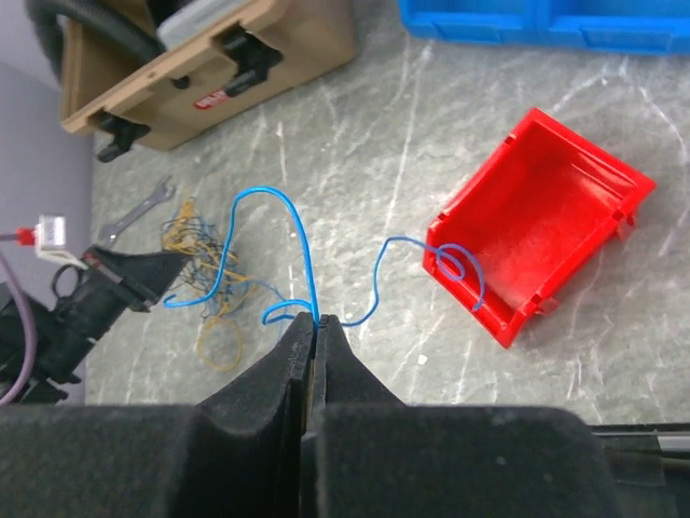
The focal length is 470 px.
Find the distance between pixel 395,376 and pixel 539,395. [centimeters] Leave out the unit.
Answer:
15.2
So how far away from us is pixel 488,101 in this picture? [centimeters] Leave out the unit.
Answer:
51.6
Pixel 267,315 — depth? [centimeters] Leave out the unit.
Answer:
64.0
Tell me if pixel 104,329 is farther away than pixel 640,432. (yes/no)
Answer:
Yes
